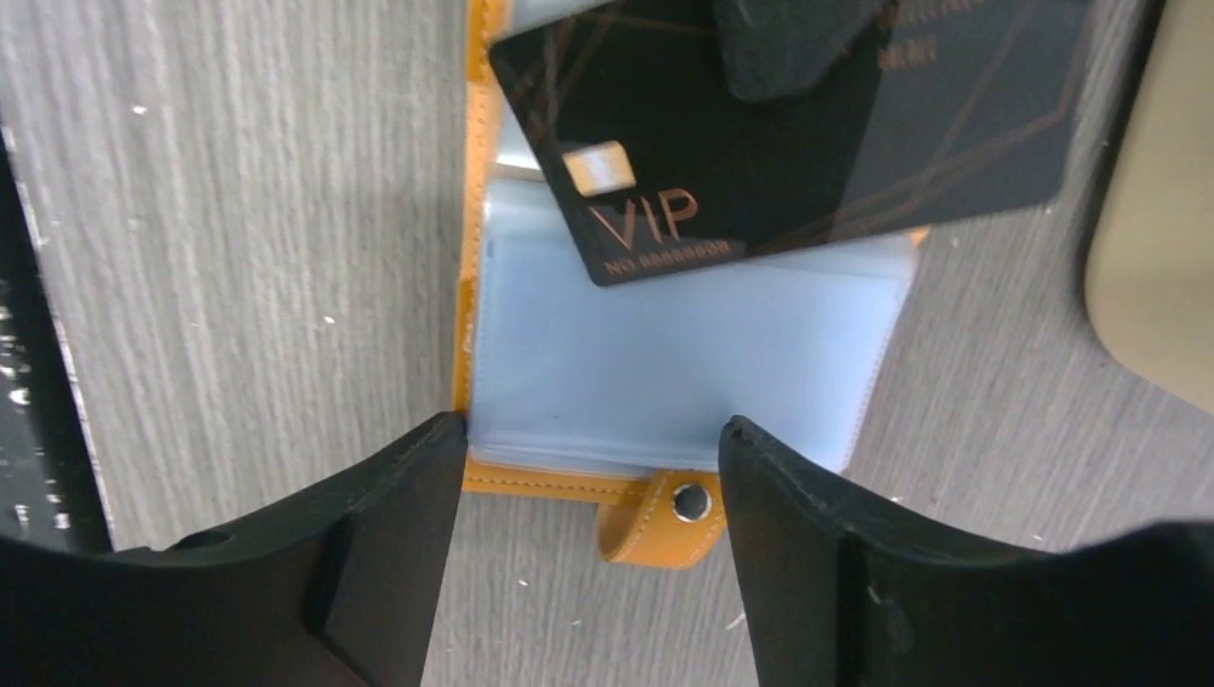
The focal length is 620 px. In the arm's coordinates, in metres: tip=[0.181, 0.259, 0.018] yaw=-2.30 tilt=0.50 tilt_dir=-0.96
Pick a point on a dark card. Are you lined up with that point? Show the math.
Dark card: pixel (702, 179)
Where the gripper would land: (587, 426)
Error right in the image ~ 0.018 m
Error up in the image ~ 0.060 m
Image right, in the arm's axes = (cos(yaw), sin(yaw)) = (cos(-2.30), sin(-2.30)) = (-0.666, -0.746)
Image up, in the arm's axes = (-sin(yaw), cos(yaw)) = (0.746, -0.666)
Move = error right * image right + error up * image up = 0.018 * (-0.666, -0.746) + 0.060 * (0.746, -0.666) = (0.033, -0.053) m
New position = tip + move = (0.181, 0.259) + (0.033, -0.053) = (0.214, 0.206) m
Length of the move = sqrt(0.033**2 + (-0.053)**2) = 0.062 m
Lined up (within 0.02 m)? 0.062 >= 0.02, so no
